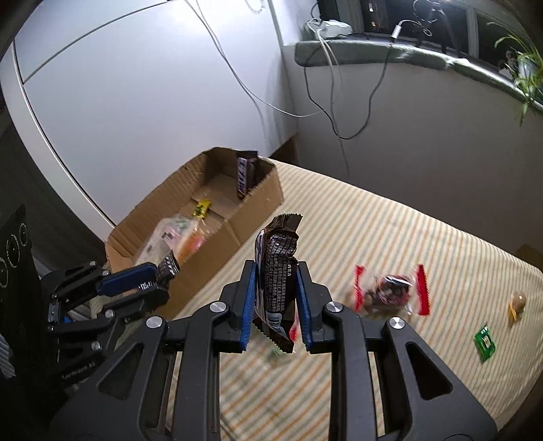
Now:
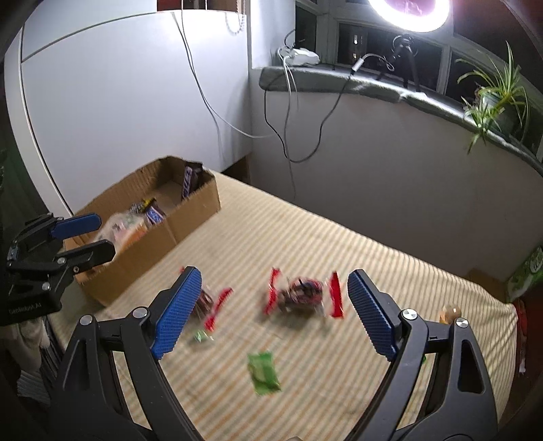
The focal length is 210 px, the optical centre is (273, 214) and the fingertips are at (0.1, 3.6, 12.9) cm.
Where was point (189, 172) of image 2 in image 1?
[243, 163]
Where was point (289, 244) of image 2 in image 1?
[366, 234]
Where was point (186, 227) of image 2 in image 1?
[249, 225]
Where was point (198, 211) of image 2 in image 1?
[261, 206]
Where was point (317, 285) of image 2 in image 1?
[406, 283]
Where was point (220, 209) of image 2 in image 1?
[283, 200]
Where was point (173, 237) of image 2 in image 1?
[236, 238]
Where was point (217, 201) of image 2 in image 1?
[280, 192]
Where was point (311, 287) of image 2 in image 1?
[400, 285]
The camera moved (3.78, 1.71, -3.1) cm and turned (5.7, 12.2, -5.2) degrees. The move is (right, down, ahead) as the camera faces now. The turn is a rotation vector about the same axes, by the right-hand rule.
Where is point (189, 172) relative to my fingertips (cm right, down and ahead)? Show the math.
Match in image 1: (243, 163)
Lens distortion: too large to triangulate
Depth ≈ 31.8 cm
Right of the camera ≈ -13.7 cm
Down from the camera ≈ -7.0 cm
From the fingertips = (right, down, depth) - fingertips = (-13.7, -7.0, 31.8) - (0.1, 3.6, 12.9) = (-13.8, -10.6, 18.9) cm
Is that point where the fingertips would close? no
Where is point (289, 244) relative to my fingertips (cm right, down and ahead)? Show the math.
Match in image 1: (366, 234)
Lens distortion: too large to triangulate
Depth ≈ 29.0 cm
Right of the camera = (x - centre x) * depth / focal length = (289 - 273) * 29.0 / 210 = 2.2 cm
Down from the camera = (y - centre y) * depth / focal length = (244 - 214) * 29.0 / 210 = 4.1 cm
From the fingertips = (right, down, depth) - fingertips = (2.2, 4.1, 29.0) - (0.1, 3.6, 12.9) = (2.1, 0.5, 16.1) cm
Is that point where the fingertips would close? no
